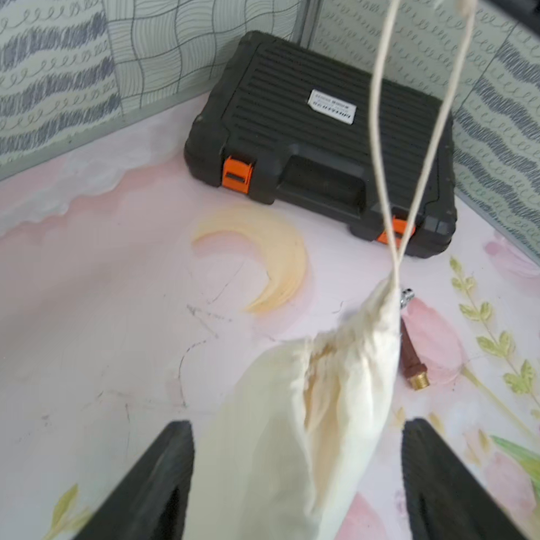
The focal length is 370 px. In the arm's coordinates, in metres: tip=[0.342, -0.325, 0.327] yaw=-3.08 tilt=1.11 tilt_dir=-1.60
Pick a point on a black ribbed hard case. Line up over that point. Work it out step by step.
Black ribbed hard case: at (305, 152)
Where the gripper would land: (236, 499)
Gap right in the picture ~ 0.055 m
Gap up in the picture ~ 0.357 m
Picture right, in the arm's axes = (cos(yaw), sin(yaw)) = (cos(-3.08), sin(-3.08)) = (-0.998, -0.062)
Picture up, in the arm's axes = (-sin(yaw), cos(yaw)) = (0.062, -0.998)
Move = gap right * picture right + gap up * picture up = 0.055 * (-0.998, -0.062) + 0.357 * (0.062, -0.998) = (-0.033, -0.360) m
Target = tip + move = (0.342, -0.325) + (-0.033, -0.360) = (0.309, -0.685) m
Distance to move = sqrt((-0.033)**2 + (-0.360)**2) = 0.362 m
Lined up to begin with (within 0.02 m)? 0.362 >= 0.02, so no
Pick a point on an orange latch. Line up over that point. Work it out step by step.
Orange latch: at (236, 170)
Where the gripper would land: (236, 499)
Gap right in the picture ~ -0.034 m
Gap up in the picture ~ 0.325 m
Picture right, in the arm's axes = (cos(yaw), sin(yaw)) = (cos(-3.08), sin(-3.08)) = (-0.998, -0.062)
Picture up, in the arm's axes = (-sin(yaw), cos(yaw)) = (0.062, -0.998)
Move = gap right * picture right + gap up * picture up = -0.034 * (-0.998, -0.062) + 0.325 * (0.062, -0.998) = (0.054, -0.322) m
Target = tip + move = (0.342, -0.325) + (0.054, -0.322) = (0.396, -0.647) m
Distance to move = sqrt(0.054**2 + (-0.322)**2) = 0.326 m
Lined up to begin with (within 0.02 m)? 0.326 >= 0.02, so no
